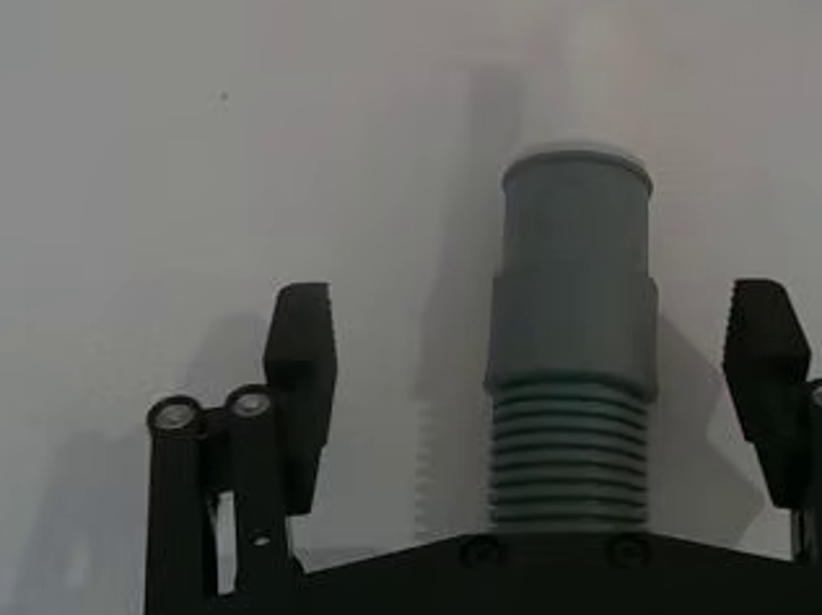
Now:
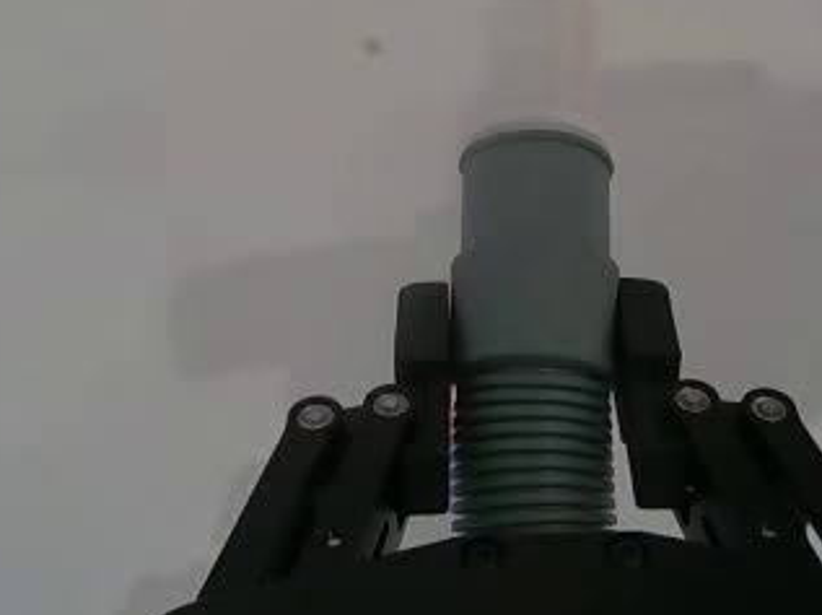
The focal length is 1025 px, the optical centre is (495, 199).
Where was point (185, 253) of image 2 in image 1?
[157, 75]
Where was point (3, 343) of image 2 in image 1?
out of view
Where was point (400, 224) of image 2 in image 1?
[433, 101]
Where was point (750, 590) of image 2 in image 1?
on the gripper
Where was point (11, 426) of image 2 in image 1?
out of view
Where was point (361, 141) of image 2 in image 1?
out of view
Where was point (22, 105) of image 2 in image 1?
out of view
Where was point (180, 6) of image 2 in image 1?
out of view
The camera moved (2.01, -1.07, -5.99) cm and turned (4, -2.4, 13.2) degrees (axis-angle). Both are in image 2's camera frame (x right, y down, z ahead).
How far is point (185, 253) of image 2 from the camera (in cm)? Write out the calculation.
Same point in image 1: (157, 75)
Lens distortion: small
Corrected for the turn = (157, 75) rotated by (-4, 2.4, -13.2) degrees = (194, 222)
Disparity in y = 222 - 253 = -31 px
Pixels from centre = 222 - 199 = 23 px
Depth = (focal length × move down - pixels from centre × move ahead) / disparity = (1025 × (-1.07) - 23 × (-5.99)) / (-31) = (-1096.75 - (-137.77)) / (-31) = -958.98 / (-31) = 30.9 cm
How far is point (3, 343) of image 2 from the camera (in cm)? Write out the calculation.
Same point in image 1: out of view, so can't triangulate
Depth by eye ≈ 29.9 cm
